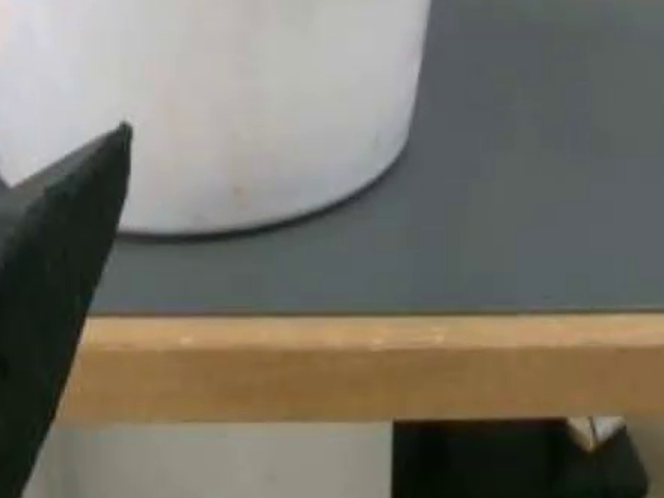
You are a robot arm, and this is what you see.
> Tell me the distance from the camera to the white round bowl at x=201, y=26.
Approx. 0.241 m.
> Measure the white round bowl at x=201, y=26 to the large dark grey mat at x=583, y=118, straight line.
Approx. 0.223 m.
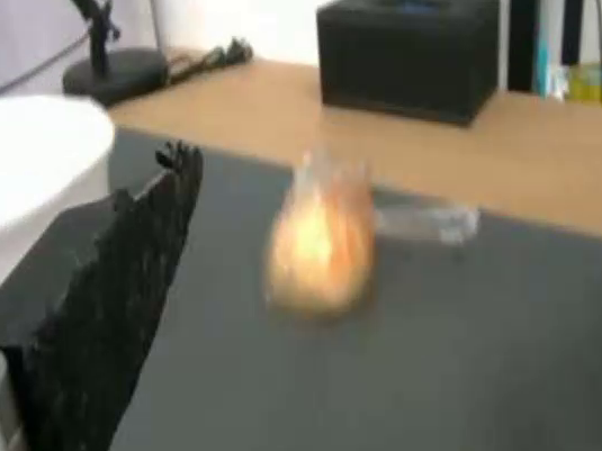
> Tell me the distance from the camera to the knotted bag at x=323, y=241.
Approx. 0.398 m.
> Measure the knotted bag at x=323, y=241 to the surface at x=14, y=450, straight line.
Approx. 0.325 m.
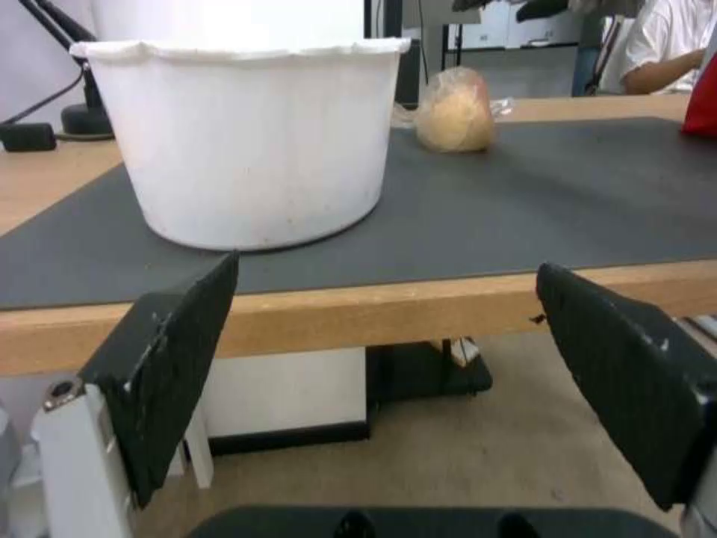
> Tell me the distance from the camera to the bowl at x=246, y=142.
Approx. 0.204 m.
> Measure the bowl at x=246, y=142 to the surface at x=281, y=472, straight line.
Approx. 0.992 m.
